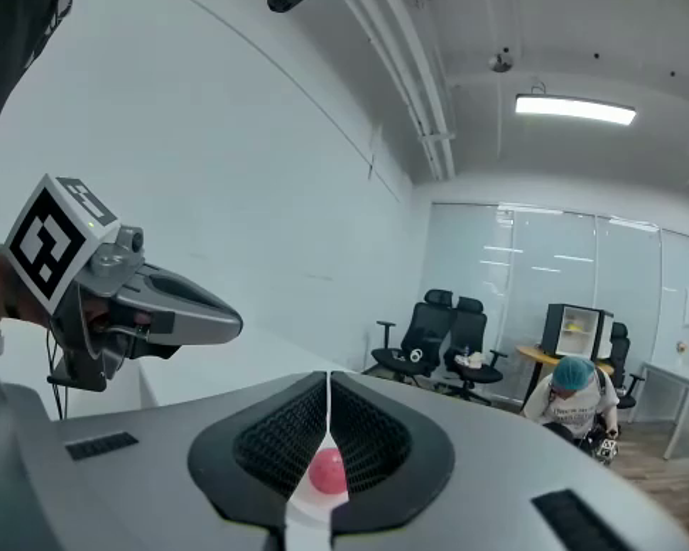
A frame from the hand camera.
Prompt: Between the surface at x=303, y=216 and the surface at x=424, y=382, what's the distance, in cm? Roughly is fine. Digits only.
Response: 237

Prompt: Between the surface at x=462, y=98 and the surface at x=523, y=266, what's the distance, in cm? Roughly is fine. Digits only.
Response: 214

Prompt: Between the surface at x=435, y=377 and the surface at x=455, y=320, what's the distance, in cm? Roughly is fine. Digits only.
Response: 86

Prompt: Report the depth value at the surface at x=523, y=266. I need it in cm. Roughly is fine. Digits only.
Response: 210

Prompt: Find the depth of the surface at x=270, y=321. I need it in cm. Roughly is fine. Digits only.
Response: 113

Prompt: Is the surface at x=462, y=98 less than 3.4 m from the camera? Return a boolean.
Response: True

